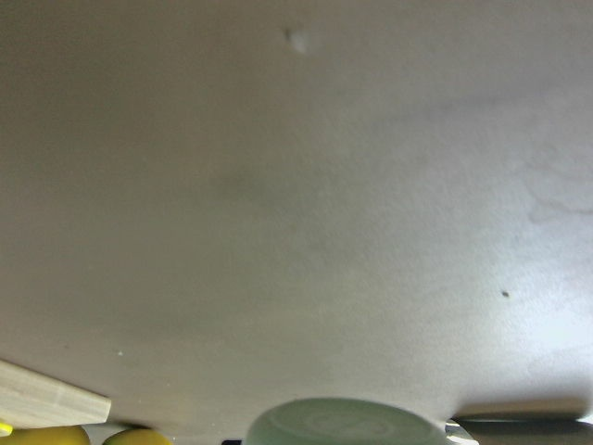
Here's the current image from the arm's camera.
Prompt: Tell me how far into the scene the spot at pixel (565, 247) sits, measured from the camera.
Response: 13.0 cm

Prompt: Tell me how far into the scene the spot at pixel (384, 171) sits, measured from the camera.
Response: 10.5 cm

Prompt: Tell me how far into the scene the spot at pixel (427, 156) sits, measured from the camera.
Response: 10.1 cm

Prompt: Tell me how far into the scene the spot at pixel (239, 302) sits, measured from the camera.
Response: 16.9 cm

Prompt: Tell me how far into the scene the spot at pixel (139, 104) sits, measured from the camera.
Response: 9.1 cm

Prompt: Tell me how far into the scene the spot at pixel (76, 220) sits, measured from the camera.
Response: 12.6 cm

